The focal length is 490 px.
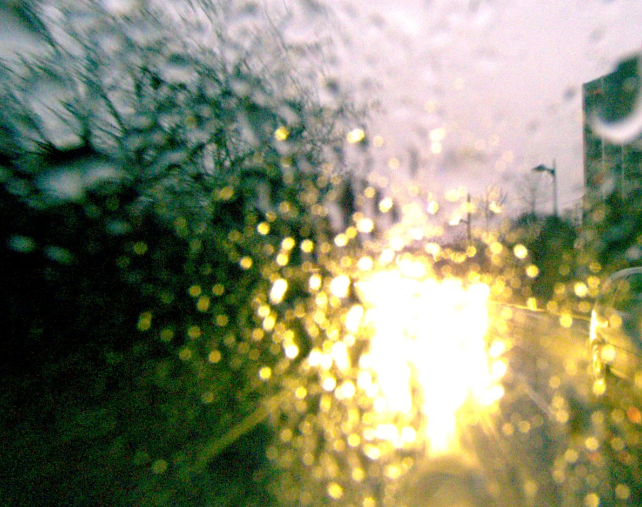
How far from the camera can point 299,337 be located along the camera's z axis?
13.9 m

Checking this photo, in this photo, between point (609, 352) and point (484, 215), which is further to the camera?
point (484, 215)

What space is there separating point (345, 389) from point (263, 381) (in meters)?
1.33

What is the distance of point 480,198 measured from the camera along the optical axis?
1356 inches

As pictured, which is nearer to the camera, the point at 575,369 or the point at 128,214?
the point at 575,369

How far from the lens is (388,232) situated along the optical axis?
56642mm

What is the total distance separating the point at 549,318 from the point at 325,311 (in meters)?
9.68

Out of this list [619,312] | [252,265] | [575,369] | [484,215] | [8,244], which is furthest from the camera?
[484,215]

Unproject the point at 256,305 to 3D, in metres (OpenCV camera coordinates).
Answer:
(-2.12, 1.86, 18.06)

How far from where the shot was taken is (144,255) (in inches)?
617

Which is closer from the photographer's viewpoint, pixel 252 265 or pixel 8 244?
pixel 8 244

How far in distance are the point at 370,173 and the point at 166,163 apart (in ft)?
46.4

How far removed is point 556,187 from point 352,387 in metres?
16.3

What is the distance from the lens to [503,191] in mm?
32244

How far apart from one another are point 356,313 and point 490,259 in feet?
51.5

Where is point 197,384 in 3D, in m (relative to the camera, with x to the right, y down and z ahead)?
(-1.84, 2.05, 8.04)

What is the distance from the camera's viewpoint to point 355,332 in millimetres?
14413

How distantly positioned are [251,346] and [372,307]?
15.6m

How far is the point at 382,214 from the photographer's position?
5770cm

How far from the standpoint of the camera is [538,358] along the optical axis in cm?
886

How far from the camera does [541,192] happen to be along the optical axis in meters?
22.9

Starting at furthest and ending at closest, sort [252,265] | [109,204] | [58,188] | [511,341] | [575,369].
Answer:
[252,265] → [109,204] → [58,188] → [511,341] → [575,369]

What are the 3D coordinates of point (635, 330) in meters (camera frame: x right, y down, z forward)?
(3.51, 0.84, 4.90)
